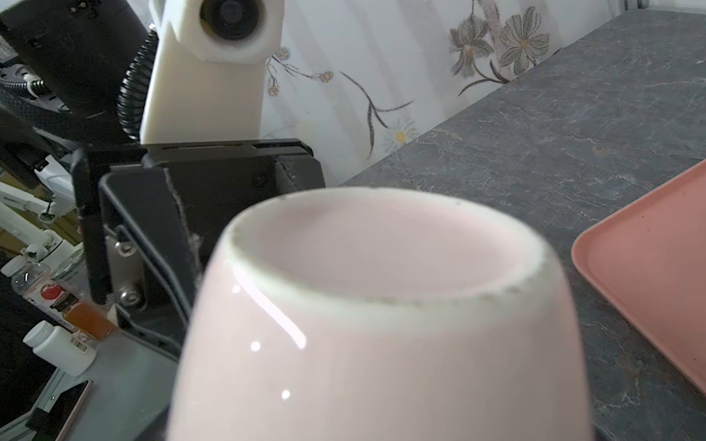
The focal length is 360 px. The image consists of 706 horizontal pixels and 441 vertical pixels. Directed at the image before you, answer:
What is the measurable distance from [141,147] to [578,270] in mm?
365

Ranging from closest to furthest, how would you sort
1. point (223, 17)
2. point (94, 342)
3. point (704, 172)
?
point (223, 17) < point (704, 172) < point (94, 342)

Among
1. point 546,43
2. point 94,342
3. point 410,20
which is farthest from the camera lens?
point 94,342

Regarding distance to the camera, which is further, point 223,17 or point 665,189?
point 665,189

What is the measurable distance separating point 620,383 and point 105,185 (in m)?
0.339

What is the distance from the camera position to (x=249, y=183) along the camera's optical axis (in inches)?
6.50

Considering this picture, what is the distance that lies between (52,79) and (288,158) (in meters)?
0.120

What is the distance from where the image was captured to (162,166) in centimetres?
14.3

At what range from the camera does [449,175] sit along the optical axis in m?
0.555

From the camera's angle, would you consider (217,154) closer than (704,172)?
Yes

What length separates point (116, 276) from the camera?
14.9cm

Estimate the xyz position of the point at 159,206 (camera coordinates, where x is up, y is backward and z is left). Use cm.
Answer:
(0.5, -12.8, 6.6)

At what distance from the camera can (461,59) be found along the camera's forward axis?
2.211 feet

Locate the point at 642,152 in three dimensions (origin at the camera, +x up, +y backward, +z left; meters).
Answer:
(0.072, -0.395, -0.325)

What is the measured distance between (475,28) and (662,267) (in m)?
0.506

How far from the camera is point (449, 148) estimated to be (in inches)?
23.87

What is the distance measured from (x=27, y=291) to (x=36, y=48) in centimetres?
80.3

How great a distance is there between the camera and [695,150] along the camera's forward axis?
36.3 centimetres

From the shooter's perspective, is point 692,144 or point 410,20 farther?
point 410,20

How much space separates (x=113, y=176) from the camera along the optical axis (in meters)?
0.132

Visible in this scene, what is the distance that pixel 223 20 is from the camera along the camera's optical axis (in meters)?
0.126

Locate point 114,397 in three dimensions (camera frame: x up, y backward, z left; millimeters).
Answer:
(-259, -612, 374)

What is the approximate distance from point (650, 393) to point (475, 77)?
22.69 inches
